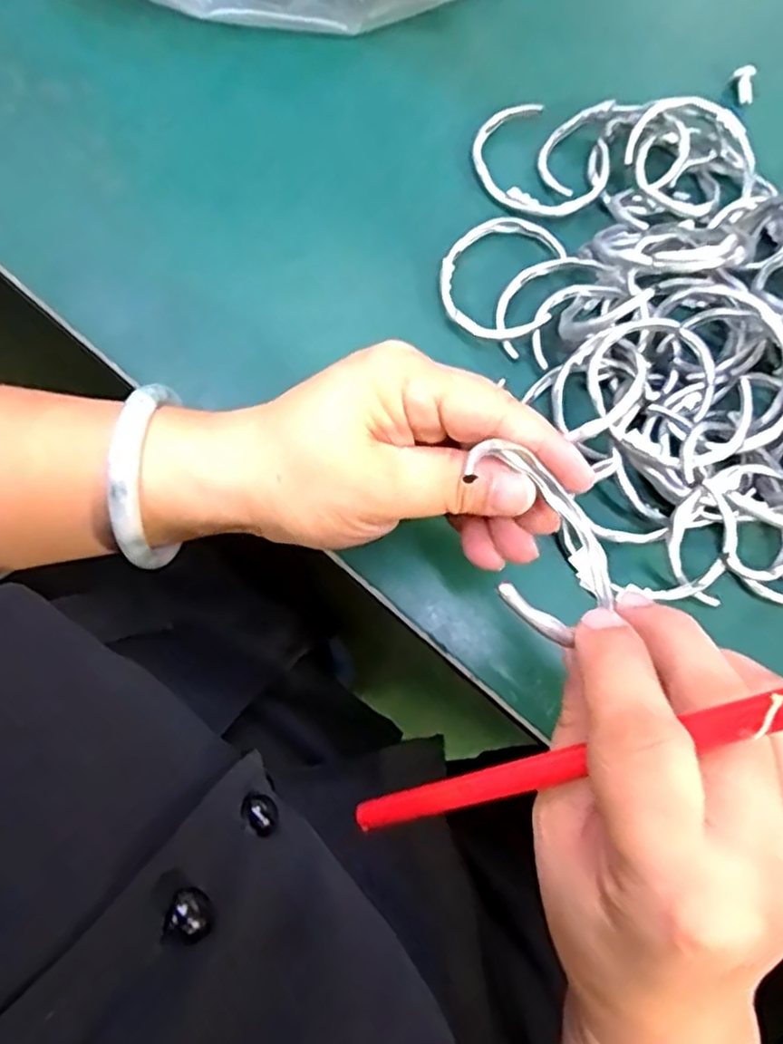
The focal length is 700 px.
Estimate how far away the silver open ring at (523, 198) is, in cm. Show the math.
Opposite edges: (472, 160), (610, 160)
Physical size: about 6.8 cm
Apparent size = 610 - 472 = 138 px
Depth = focal length * physical size / apparent size = 700 * 6.8 / 138 = 34.5 cm
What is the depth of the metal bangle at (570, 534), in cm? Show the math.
Opposite edges: (502, 440), (564, 647)
Physical size: about 6.5 cm
Apparent size = sqrt((564 - 502)^2 + (647 - 440)^2) = 216 px
Depth = focal length * physical size / apparent size = 700 * 6.5 / 216 = 21.1 cm
